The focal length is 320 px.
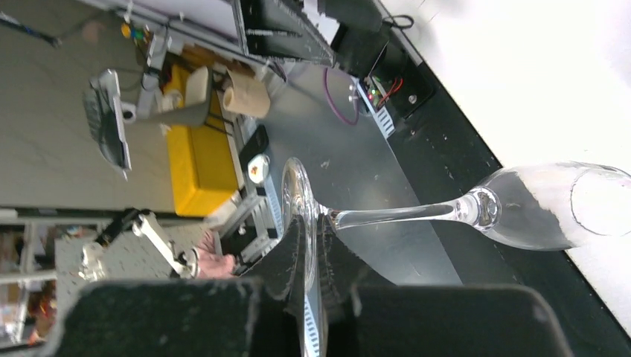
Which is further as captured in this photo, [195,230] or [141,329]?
[195,230]

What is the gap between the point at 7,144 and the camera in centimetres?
215.5

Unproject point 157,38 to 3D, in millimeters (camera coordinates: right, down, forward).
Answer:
(-338, -305, 679)

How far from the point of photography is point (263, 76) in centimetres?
92.8

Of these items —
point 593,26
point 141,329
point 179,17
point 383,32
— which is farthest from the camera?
point 179,17

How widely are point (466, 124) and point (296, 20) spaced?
1.064 feet

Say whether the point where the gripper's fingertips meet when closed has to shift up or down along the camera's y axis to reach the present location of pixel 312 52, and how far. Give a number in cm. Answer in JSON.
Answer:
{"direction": "up", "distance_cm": 12.7}

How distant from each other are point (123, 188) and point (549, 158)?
2.776 m

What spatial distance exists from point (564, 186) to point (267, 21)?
0.247 metres

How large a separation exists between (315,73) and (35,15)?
3277 mm

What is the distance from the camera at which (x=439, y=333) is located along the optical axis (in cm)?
3.0

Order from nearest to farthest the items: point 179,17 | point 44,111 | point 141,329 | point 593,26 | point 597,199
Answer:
point 141,329 → point 597,199 → point 593,26 → point 179,17 → point 44,111

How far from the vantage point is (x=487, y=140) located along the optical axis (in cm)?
44.6

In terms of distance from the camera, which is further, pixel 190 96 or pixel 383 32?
pixel 190 96

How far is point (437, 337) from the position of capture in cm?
3.0

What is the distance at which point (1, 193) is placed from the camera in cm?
200.7

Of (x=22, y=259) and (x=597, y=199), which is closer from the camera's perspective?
(x=597, y=199)

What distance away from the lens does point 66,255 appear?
7.034 ft

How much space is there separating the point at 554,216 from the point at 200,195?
2521mm

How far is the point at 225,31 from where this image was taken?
2.438 ft

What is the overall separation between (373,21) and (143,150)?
292.6 cm

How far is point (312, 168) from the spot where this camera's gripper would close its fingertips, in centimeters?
57.9

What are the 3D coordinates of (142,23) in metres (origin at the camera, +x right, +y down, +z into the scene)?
(-0.357, -0.325, 0.655)

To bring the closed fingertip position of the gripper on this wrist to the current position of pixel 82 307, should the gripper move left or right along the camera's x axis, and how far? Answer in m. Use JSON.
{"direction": "left", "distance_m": 0.022}

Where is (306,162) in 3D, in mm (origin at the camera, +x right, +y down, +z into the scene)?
(-23, -44, 747)

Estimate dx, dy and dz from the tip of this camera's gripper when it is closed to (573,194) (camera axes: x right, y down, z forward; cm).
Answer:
(14.9, -1.0, 3.3)

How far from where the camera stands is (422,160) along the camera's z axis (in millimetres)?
520
